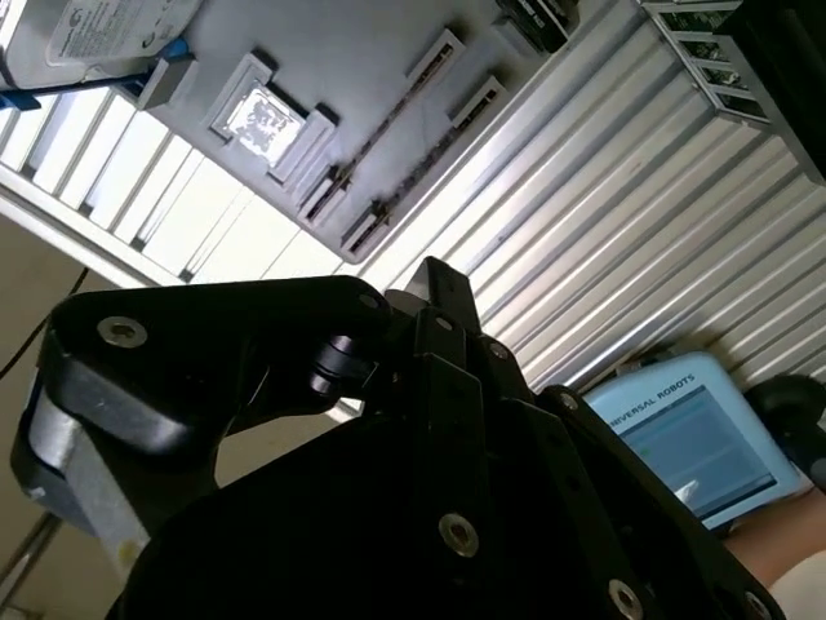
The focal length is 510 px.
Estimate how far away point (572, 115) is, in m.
0.329
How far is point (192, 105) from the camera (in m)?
0.314
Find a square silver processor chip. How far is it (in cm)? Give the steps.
Pixel: (262, 122)
Opposite edges: (245, 147), (282, 101)
Size in the image = sqrt((282 - 245)^2 + (147 - 101)^2) = 59 px
Actual size ≈ 3.7 cm
Depth = focal length * actual size / size in the image = 510 * 3.7 / 59 = 32.0 cm
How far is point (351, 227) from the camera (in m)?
0.351
